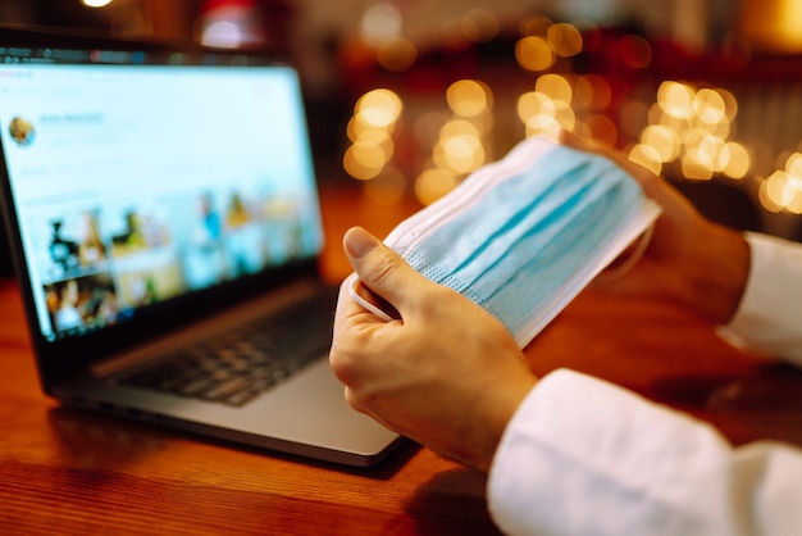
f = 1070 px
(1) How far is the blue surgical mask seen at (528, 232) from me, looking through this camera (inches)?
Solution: approximately 26.6 in
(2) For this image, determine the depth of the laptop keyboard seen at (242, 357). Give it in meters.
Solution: approximately 0.795 m
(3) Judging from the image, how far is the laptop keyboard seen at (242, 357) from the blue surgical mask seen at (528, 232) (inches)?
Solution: approximately 9.8 in
